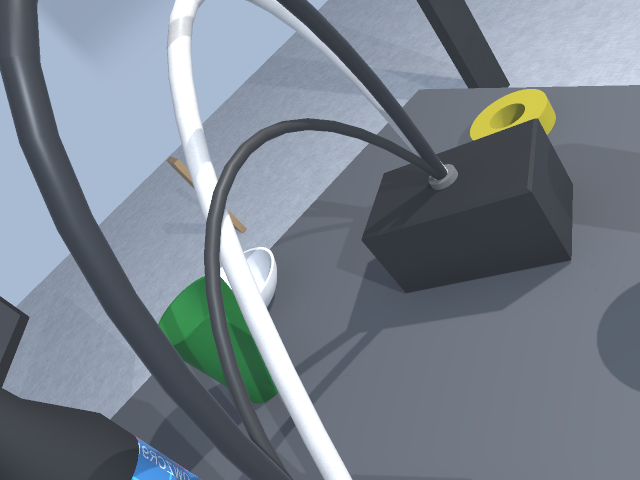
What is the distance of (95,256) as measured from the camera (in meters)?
0.139

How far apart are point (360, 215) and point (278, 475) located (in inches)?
15.46

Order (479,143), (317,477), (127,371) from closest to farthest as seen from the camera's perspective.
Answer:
(317,477) → (479,143) → (127,371)

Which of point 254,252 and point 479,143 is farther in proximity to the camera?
point 254,252

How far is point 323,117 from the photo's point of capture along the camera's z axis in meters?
3.157

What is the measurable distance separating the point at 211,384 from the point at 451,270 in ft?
0.824

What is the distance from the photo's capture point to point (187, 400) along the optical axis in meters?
0.159

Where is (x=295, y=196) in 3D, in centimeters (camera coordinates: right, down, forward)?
(-11.6, -20.5, 267.0)

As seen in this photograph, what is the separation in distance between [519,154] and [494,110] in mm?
162

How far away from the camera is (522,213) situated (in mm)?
344

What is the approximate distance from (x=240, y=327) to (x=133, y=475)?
0.146 metres

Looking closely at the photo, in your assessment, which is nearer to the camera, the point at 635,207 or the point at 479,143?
the point at 635,207

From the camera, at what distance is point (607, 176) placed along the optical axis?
394mm

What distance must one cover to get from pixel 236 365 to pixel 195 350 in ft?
0.646

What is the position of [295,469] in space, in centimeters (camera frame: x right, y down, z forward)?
(-1.7, 15.6, 38.5)

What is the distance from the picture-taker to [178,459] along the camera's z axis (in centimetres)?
47.2

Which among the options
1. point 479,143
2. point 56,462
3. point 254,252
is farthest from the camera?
point 254,252

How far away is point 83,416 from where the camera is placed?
0.957 feet

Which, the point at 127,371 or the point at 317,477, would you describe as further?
the point at 127,371

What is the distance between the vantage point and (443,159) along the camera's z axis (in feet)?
1.342

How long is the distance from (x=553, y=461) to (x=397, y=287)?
19.1cm

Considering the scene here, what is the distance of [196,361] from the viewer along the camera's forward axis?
41.6 cm

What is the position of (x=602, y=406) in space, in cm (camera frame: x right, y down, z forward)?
(14.3, 8.4, 28.7)
